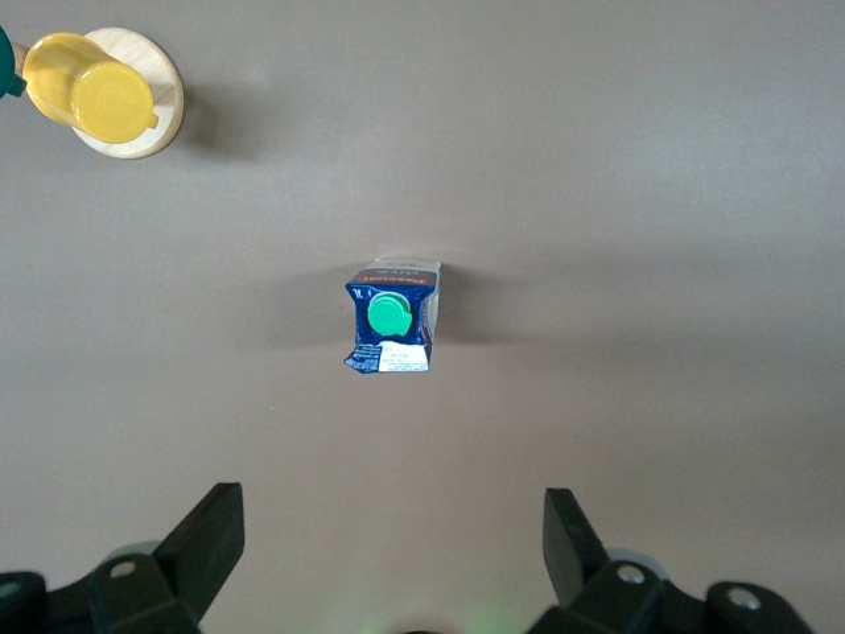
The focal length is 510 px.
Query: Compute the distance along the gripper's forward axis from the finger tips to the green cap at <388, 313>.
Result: 0.24 m.
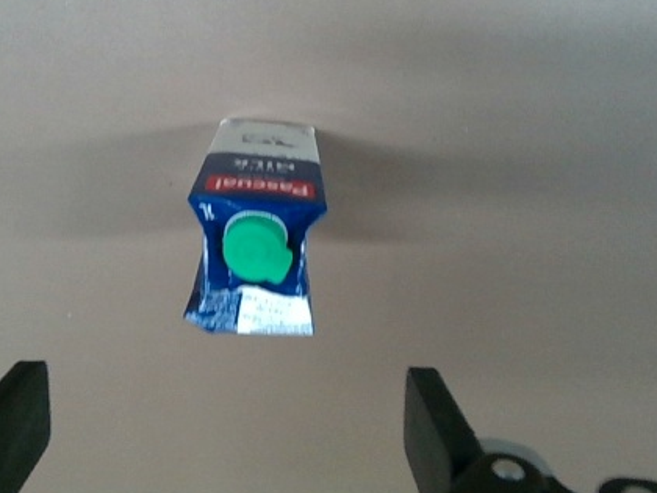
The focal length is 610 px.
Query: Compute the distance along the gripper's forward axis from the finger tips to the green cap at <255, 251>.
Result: 0.14 m.
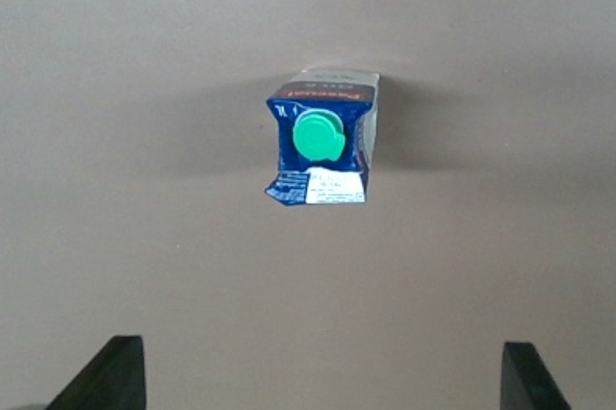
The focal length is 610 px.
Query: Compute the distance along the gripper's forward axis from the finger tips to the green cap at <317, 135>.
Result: 0.24 m.
